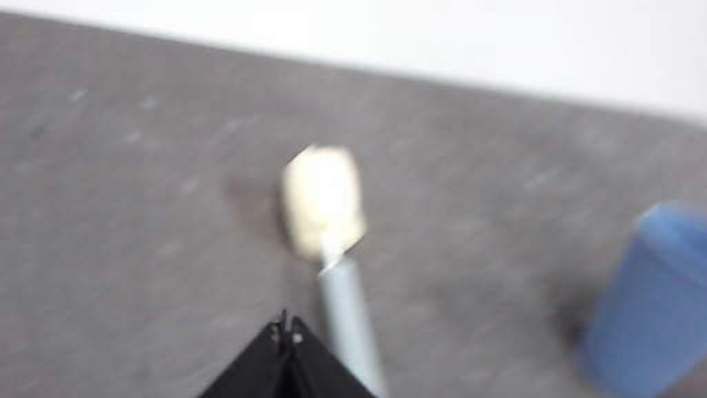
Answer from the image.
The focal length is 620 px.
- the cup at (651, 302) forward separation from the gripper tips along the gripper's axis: 228 mm
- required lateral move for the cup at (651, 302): right
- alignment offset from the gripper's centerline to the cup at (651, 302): right 225 mm, then down 116 mm
